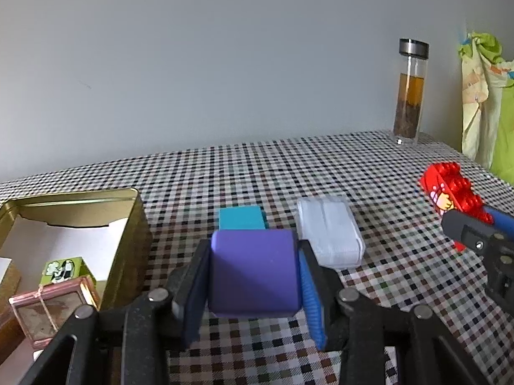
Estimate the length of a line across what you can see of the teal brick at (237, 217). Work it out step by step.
True size: about 4.1 cm
Edge pixels: (217, 218), (265, 217)
Apparent size = sqrt((265 - 217)^2 + (218 - 217)^2) = 48 px
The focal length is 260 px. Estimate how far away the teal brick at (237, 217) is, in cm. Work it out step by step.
Distance = focal length * true size / apparent size = 260 * 4.1 / 48 = 22.2 cm
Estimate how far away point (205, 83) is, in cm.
39.4
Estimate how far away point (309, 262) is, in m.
0.096
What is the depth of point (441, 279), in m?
0.171
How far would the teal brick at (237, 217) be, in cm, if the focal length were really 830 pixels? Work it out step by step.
Distance = focal length * true size / apparent size = 830 * 4.1 / 48 = 70.9 cm
